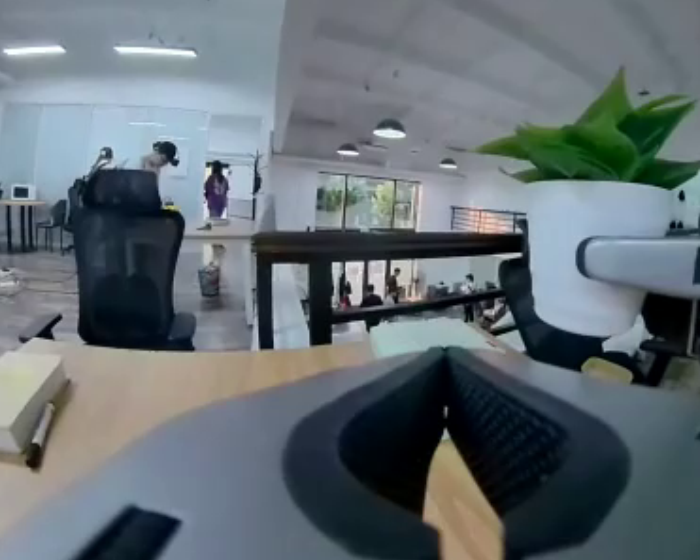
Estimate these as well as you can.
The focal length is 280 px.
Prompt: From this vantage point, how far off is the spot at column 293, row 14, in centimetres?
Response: About 124.6 centimetres from the camera.

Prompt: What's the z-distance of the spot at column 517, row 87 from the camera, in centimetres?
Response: Estimated at 355.4 centimetres.

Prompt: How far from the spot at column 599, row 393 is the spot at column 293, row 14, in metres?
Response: 1.997 metres or so.

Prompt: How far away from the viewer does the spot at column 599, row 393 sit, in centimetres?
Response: The depth is 5.8 centimetres.

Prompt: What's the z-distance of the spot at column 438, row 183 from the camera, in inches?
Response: It's about 242.5 inches away.

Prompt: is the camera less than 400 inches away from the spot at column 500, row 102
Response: Yes

